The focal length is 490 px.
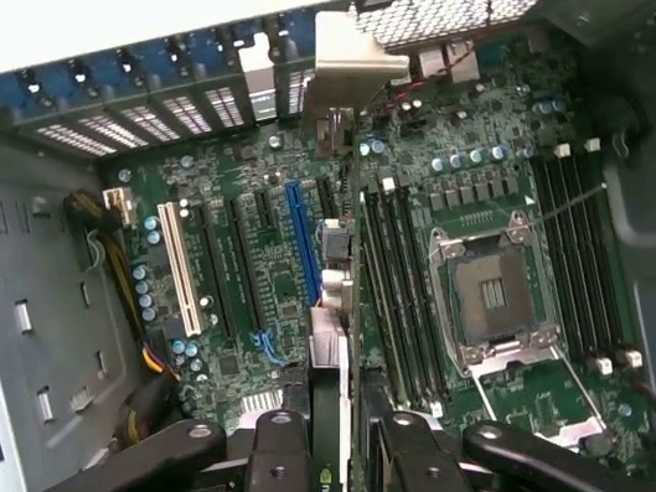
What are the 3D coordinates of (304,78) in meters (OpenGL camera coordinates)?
(-0.012, 0.083, -0.239)

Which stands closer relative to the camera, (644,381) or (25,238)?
(25,238)

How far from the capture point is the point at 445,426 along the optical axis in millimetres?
333

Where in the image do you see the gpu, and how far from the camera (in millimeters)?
(330, 355), 145 millimeters

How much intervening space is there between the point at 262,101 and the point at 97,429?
18.9cm

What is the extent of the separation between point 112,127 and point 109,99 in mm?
40

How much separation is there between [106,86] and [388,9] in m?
0.130

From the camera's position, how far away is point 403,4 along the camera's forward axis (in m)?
0.222

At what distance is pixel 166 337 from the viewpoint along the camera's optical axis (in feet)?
1.024

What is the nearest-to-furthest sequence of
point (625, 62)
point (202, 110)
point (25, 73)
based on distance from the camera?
1. point (25, 73)
2. point (202, 110)
3. point (625, 62)

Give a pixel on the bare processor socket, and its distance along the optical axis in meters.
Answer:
(490, 293), 0.332 meters

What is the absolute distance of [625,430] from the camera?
34.4 cm

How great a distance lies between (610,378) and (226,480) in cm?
32.9

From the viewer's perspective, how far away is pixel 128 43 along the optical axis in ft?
0.542

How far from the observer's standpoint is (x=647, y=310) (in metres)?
0.327

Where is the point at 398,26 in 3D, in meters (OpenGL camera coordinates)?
(0.037, 0.114, -0.252)

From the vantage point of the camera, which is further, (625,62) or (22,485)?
(625,62)

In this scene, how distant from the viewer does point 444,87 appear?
324 millimetres

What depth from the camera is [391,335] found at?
1.069ft

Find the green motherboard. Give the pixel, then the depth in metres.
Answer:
[242,293], 0.318 metres
